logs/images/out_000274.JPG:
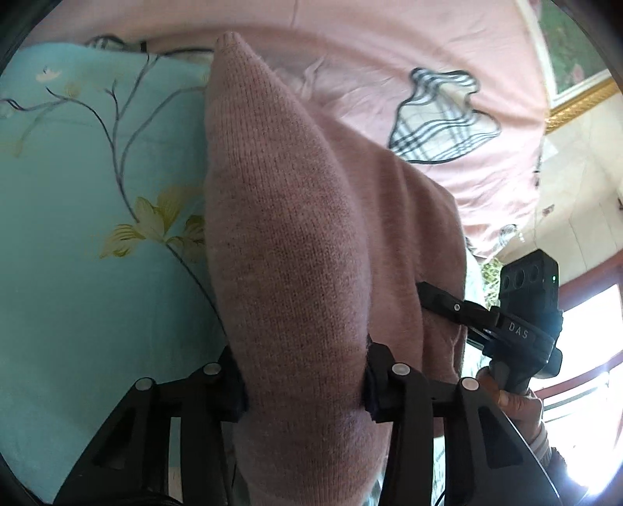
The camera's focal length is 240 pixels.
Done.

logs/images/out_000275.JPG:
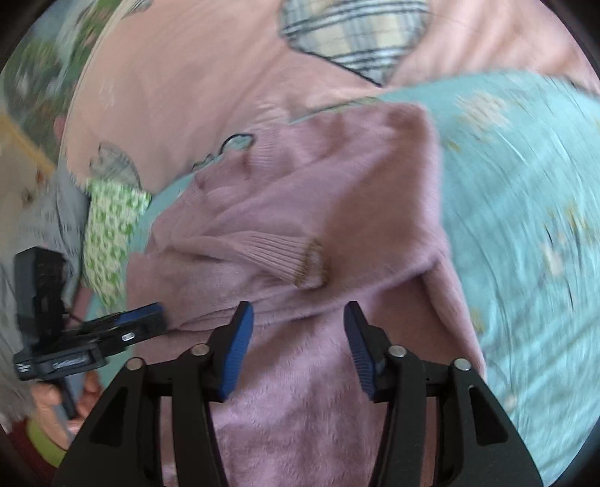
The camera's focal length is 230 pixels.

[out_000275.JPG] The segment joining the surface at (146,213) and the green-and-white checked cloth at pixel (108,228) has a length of 13 cm.
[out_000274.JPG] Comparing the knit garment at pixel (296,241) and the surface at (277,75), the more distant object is the surface at (277,75).
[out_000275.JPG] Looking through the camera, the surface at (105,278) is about 46 cm away.
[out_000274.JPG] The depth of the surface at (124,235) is 9 cm.
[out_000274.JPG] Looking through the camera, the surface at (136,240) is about 9 cm away.
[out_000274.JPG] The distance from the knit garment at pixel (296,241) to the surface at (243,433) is 8 cm.
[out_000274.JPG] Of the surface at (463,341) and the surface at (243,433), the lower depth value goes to the surface at (243,433).
